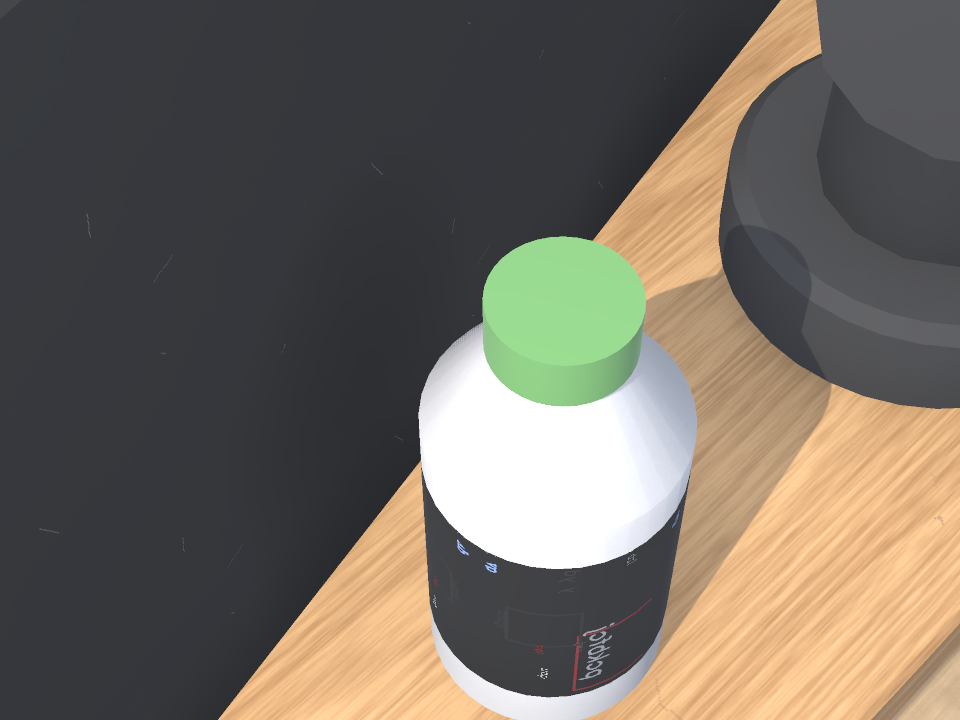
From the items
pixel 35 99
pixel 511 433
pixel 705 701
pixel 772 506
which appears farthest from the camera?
pixel 772 506

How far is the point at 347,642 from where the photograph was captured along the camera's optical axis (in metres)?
0.411

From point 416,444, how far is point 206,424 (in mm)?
114

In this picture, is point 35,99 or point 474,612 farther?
point 474,612

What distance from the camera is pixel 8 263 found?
0.808ft

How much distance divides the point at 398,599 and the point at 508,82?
0.425ft

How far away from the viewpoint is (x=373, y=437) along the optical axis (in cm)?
40.4

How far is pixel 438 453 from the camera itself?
335 millimetres

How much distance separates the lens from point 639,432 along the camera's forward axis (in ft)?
1.064

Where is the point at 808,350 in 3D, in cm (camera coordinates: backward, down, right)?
(-44.6, -0.2, 8.6)

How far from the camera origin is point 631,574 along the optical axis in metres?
0.348

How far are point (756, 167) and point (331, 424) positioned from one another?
146 mm

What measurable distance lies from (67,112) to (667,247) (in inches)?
10.42

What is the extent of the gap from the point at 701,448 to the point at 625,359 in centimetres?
13.8

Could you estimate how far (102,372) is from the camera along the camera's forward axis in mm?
283

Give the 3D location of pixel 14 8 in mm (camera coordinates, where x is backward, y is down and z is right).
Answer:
(-222, -46, -61)

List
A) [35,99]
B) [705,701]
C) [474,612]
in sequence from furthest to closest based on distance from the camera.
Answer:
[705,701] → [474,612] → [35,99]

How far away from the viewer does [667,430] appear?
1.085 ft

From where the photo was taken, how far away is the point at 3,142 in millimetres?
233

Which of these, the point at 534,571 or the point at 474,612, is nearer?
the point at 534,571

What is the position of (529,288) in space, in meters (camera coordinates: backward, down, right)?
(-0.313, -0.013, 0.009)

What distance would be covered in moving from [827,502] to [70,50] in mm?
257
